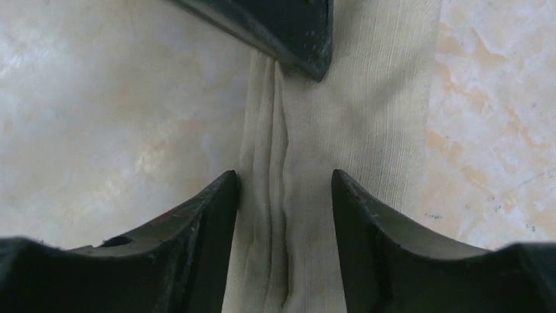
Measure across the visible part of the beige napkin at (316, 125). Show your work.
Actual span: about 8.6 cm
Edge pixels: (245, 118), (424, 138)
Apparent span = sqrt((424 - 245)^2 + (138 - 118)^2) = 180 px
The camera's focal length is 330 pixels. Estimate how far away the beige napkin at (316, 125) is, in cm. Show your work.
Depth = focal length * actual span / apparent span = 330 * 8.6 / 180 = 15.8 cm
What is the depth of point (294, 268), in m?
0.15
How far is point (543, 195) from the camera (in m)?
0.19
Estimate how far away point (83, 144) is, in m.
0.14
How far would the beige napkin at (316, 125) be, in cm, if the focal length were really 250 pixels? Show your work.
Depth = focal length * actual span / apparent span = 250 * 8.6 / 180 = 11.9 cm
